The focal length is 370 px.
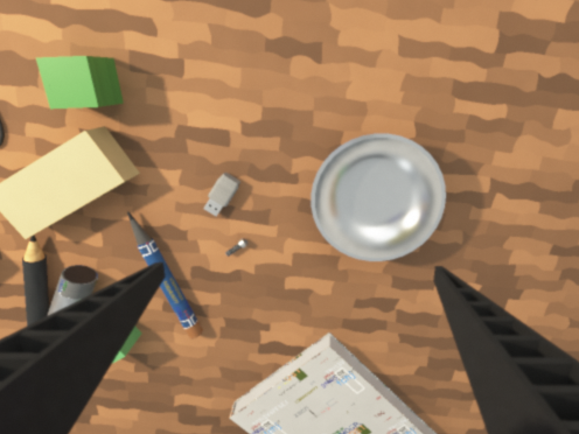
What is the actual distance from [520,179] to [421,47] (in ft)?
0.441

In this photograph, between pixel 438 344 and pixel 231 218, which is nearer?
pixel 231 218

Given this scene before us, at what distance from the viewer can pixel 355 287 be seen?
0.333 m

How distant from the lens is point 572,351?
1.101 feet

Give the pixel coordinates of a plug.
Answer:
(222, 193)

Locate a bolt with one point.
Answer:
[237, 246]

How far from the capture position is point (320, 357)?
34.1 cm

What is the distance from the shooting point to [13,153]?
31.9 cm

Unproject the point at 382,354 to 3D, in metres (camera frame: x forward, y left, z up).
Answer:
(0.357, -0.091, -0.133)

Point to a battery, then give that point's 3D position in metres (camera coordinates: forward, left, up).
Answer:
(74, 286), at (0.328, 0.172, -0.055)

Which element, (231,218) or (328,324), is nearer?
(231,218)

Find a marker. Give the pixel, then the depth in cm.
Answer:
[169, 282], 33.6 cm

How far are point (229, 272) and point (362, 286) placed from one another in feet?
0.391

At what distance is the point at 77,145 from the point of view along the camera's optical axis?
28.5cm

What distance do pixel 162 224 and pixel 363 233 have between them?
0.169 metres

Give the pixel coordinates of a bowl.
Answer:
[378, 197]

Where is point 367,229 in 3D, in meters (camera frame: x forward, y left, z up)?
(0.304, -0.066, -0.010)

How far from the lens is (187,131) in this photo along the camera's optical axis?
0.297 m

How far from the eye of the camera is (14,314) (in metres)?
0.377

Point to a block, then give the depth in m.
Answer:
(79, 82), 0.260 m

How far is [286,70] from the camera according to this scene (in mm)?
272

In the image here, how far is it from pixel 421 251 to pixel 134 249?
0.816 feet
